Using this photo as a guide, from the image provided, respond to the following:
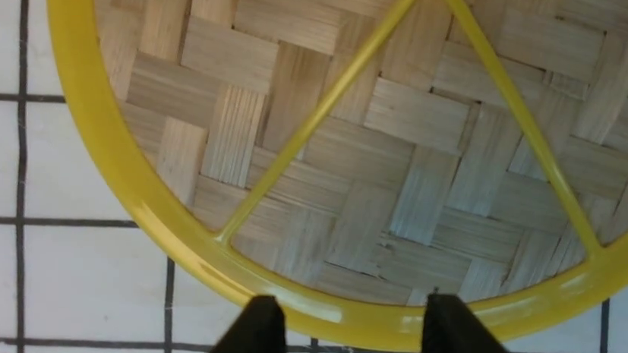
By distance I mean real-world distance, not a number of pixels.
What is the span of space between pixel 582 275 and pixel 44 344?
6.75 inches

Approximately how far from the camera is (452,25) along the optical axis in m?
0.19

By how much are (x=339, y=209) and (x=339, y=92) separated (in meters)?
0.03

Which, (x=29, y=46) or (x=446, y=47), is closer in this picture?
(x=446, y=47)

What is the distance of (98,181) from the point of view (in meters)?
0.22

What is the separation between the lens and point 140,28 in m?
0.20

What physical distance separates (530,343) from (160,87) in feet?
0.47

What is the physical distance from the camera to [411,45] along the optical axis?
0.19 m

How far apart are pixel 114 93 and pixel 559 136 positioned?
130 mm

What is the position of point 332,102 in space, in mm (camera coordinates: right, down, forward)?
(5, -21, 193)

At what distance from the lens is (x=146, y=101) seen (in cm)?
20.3

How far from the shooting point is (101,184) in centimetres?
22.4

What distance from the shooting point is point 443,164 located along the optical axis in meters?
0.20

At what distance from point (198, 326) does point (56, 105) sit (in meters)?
0.08

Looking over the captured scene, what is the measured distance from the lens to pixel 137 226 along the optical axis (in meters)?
0.23

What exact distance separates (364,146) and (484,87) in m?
0.04

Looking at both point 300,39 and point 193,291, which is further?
point 193,291

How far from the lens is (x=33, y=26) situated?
0.22 meters

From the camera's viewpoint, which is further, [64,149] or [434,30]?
[64,149]

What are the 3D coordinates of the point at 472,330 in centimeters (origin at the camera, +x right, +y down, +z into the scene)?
(2.3, 2.2, 9.9)

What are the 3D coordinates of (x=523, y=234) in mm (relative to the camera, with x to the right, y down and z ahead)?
(62, 17, 200)
